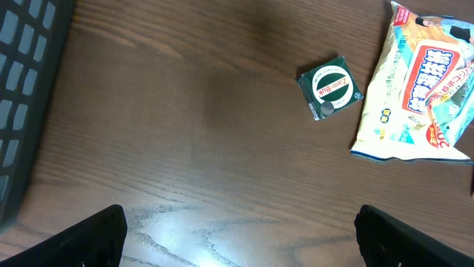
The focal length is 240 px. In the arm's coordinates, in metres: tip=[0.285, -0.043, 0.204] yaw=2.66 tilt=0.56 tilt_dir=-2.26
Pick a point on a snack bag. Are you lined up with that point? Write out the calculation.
Snack bag: at (418, 108)
Going straight down, the gripper lands at: (215, 176)
Gap right in the picture ≈ 0.248 m
Gap up in the picture ≈ 0.088 m
Picture right, in the arm's axes = (cos(yaw), sin(yaw)) = (cos(2.66), sin(2.66)) = (-0.886, 0.463)
Picture up, in the arm's axes = (-sin(yaw), cos(yaw)) = (-0.463, -0.886)
Move = gap right × picture right + gap up × picture up = 0.248 × (-0.886, 0.463) + 0.088 × (-0.463, -0.886) = (-0.260, 0.037) m
New position = tip + move = (0.285, -0.043) + (-0.260, 0.037) = (0.025, -0.006) m
Length of the move = √((-0.260)² + 0.037²) = 0.263 m
Lined up (within 0.02 m)? 0.263 ≥ 0.02, so no
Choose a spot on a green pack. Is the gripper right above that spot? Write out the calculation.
Green pack: at (328, 85)
Going straight down, the gripper lands at: (215, 176)
Gap right in the picture ≈ 0.139 m
Gap up in the picture ≈ 0.116 m
Picture right, in the arm's axes = (cos(yaw), sin(yaw)) = (cos(2.66), sin(2.66)) = (-0.886, 0.463)
Picture up, in the arm's axes = (-sin(yaw), cos(yaw)) = (-0.463, -0.886)
Move = gap right × picture right + gap up × picture up = 0.139 × (-0.886, 0.463) + 0.116 × (-0.463, -0.886) = (-0.177, -0.038) m
New position = tip + move = (0.285, -0.043) + (-0.177, -0.038) = (0.108, -0.081) m
Length of the move = √((-0.177)² + (-0.038)²) = 0.181 m
Lined up (within 0.02 m)? 0.181 ≥ 0.02, so no
